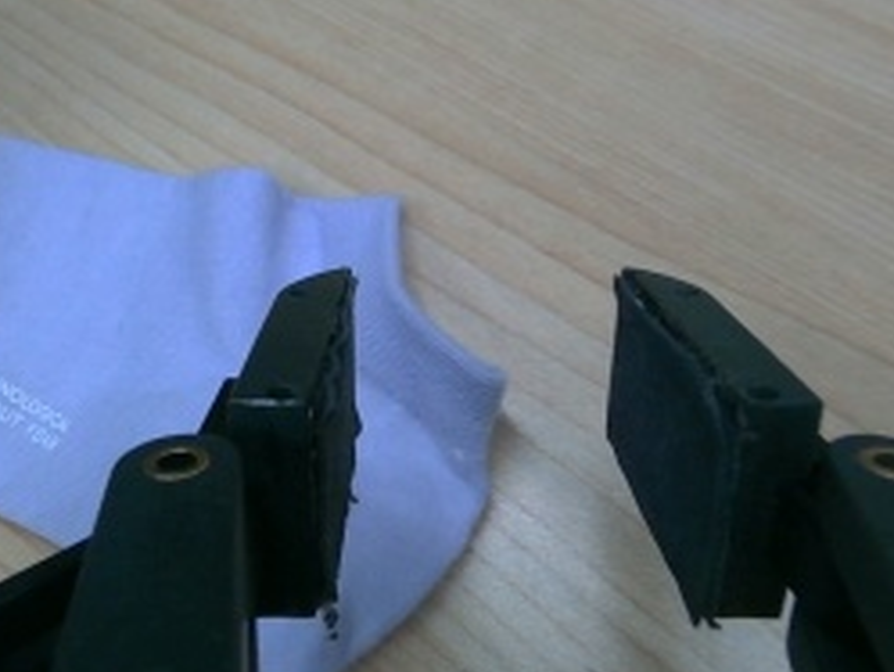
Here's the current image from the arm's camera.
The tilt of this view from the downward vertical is 29°.
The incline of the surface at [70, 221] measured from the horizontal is 9°.
